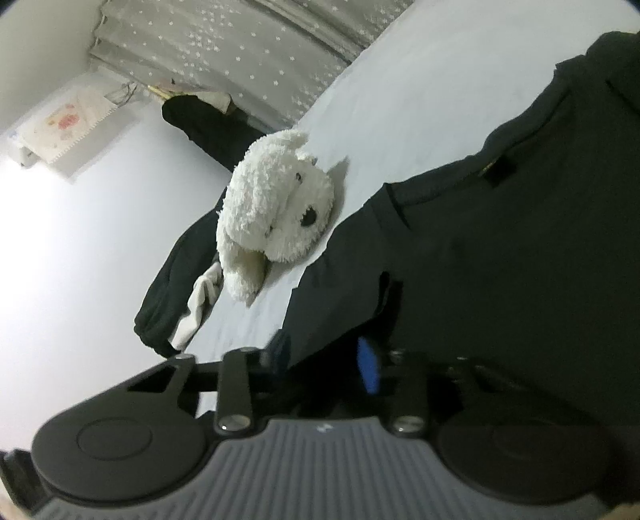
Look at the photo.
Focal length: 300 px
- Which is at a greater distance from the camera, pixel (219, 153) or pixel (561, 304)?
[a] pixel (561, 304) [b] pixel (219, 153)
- b
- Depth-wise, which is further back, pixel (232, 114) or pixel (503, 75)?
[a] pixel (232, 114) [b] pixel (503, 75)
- a
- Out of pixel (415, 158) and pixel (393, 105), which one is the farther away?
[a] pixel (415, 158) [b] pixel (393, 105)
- b
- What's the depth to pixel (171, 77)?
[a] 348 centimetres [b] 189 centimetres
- b
